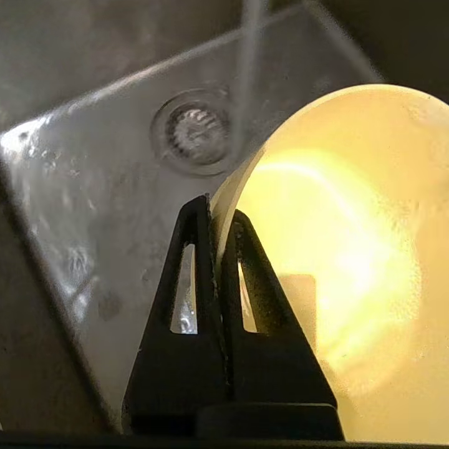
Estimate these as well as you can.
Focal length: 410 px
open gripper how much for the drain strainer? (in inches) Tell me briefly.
Somewhere near 3.2 inches.

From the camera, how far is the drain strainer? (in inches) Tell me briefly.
Close to 16.8 inches.

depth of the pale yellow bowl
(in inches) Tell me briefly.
Approximately 6.3 inches.

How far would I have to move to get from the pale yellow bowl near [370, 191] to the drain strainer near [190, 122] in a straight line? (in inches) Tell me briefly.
approx 11.4 inches

